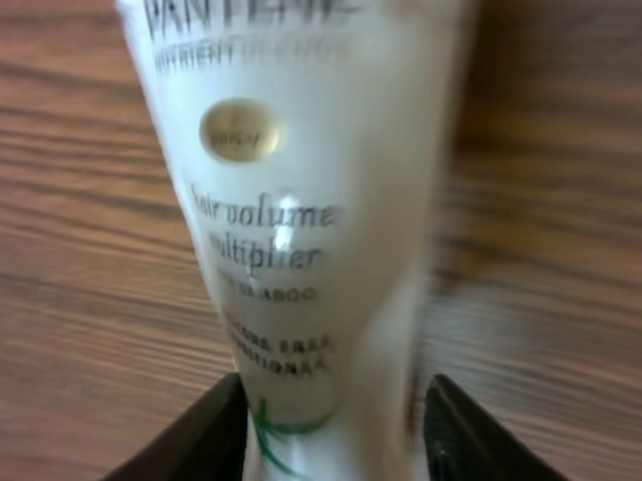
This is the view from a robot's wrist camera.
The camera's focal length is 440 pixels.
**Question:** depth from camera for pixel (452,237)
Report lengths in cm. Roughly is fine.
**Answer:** 10cm.

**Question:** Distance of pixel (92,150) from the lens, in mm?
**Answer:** 113mm.

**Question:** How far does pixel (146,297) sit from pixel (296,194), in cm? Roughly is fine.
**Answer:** 9cm.

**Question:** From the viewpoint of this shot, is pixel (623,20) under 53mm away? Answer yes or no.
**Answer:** No.

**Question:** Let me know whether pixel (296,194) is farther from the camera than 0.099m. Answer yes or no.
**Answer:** No.

